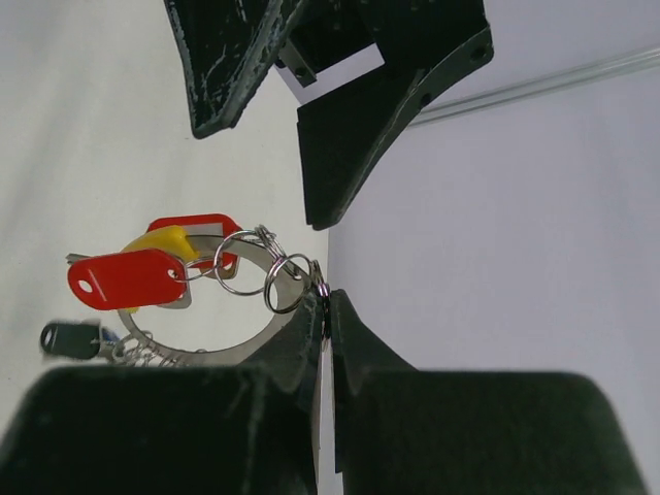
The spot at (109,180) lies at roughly 39.8 cm from the camera.
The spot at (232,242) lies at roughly 14.6 cm from the camera.
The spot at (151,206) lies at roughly 44.2 cm from the camera.
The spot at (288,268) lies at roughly 14.4 cm from the camera.
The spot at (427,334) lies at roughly 74.4 cm from the camera.
